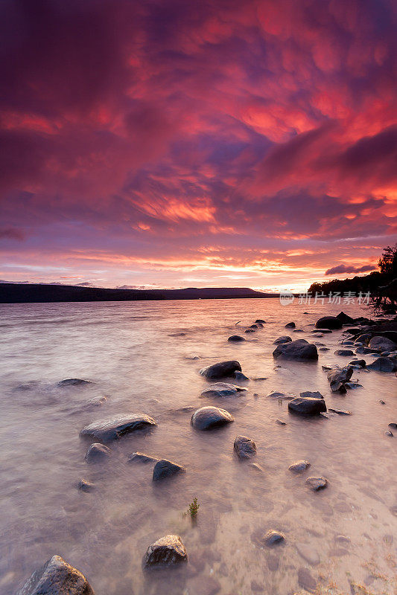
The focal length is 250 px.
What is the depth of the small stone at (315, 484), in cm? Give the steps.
Edge pixels: (305, 483), (328, 483)
True size ≈ 25.3 cm
Apparent size = 328 - 305 = 23 px
Depth = focal length × true size / apparent size = 250 × 25.3 / 23 = 275.0 cm
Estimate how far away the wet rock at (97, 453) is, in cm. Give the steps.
Edge pixels: (86, 452), (110, 452)
True size ≈ 33.7 cm
Apparent size = 110 - 86 = 24 px
Depth = focal length × true size / apparent size = 250 × 33.7 / 24 = 351.0 cm
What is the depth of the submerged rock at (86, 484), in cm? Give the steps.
Edge pixels: (78, 481), (93, 488)
True size ≈ 19.5 cm
Apparent size = √((93 - 78)² + (488 - 481)²) = 17 px
Depth = focal length × true size / apparent size = 250 × 19.5 / 17 = 286.8 cm
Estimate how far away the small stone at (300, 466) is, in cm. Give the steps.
Edge pixels: (289, 470), (309, 462)
True size ≈ 27.7 cm
Apparent size = √((309 - 289)² + (470 - 462)²) = 22 px
Depth = focal length × true size / apparent size = 250 × 27.7 / 22 = 314.8 cm
